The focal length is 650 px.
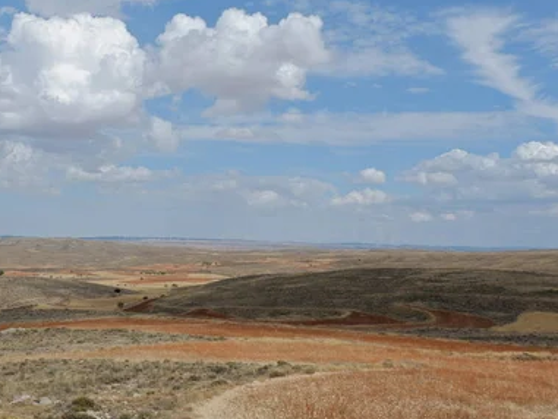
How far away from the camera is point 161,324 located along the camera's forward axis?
50314mm

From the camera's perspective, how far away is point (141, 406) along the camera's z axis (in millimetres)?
18483

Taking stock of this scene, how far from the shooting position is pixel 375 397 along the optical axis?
64.8 ft

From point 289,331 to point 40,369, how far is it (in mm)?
24841

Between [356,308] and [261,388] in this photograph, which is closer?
[261,388]

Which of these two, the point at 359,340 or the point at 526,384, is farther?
the point at 359,340

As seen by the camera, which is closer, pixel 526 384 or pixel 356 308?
pixel 526 384

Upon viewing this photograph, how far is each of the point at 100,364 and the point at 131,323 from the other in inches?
961

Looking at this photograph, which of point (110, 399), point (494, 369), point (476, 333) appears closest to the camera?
point (110, 399)

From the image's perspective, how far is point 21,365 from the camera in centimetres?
2666

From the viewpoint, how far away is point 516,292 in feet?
240

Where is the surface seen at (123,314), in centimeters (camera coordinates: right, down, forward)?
(-1496, 1012, 6128)

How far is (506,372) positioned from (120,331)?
25.5 metres

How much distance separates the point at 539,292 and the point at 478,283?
7.94m

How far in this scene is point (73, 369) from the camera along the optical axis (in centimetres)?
2536

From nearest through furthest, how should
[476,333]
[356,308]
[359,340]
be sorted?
1. [359,340]
2. [476,333]
3. [356,308]

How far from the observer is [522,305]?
6689cm

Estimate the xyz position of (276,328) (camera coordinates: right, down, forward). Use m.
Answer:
(-0.27, 9.26, 50.25)

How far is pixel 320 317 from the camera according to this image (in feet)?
210

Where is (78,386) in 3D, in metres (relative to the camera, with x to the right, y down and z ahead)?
(-6.96, 6.14, 21.90)

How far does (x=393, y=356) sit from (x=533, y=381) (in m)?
9.35

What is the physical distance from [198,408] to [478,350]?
79.8 feet

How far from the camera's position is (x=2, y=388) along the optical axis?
20766 millimetres
